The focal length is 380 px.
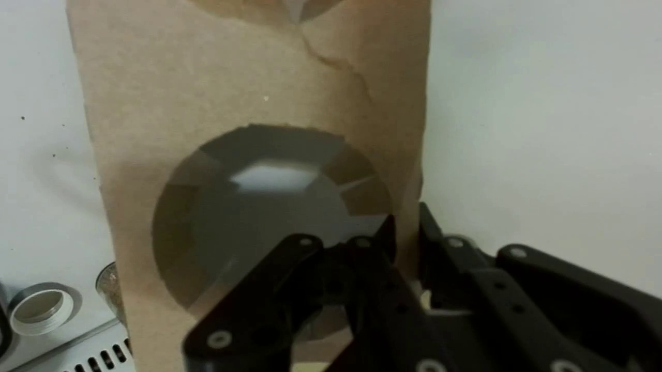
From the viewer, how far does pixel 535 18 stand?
17.08 inches

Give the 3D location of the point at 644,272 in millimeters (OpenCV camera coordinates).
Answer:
(446, 122, 545)

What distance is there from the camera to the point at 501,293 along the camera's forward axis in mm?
94

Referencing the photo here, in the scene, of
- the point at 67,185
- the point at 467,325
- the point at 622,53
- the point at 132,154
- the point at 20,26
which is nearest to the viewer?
the point at 467,325

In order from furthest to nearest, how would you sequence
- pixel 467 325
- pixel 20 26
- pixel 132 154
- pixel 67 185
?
1. pixel 67 185
2. pixel 20 26
3. pixel 132 154
4. pixel 467 325

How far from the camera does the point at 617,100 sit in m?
0.453

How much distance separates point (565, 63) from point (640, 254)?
0.979 feet

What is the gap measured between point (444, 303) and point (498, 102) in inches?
16.54

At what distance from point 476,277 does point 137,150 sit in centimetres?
10.5

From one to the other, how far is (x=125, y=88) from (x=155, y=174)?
0.090 ft

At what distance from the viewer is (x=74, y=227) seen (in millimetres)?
334

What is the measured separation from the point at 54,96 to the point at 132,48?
244 millimetres

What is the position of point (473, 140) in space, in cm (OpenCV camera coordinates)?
(18.8, -6.3, 50.9)

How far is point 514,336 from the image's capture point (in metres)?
0.077

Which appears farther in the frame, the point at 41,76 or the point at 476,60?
the point at 476,60

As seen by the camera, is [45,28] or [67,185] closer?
[45,28]

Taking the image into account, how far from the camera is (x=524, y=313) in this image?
87mm

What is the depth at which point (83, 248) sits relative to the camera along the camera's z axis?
0.345 m

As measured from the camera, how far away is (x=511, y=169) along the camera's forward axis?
51.6 cm

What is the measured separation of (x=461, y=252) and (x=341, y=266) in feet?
0.130

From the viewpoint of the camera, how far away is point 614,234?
526 millimetres

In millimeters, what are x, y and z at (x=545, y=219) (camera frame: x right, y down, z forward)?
(300, 45, 538)

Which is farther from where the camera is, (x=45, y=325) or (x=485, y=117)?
(x=485, y=117)
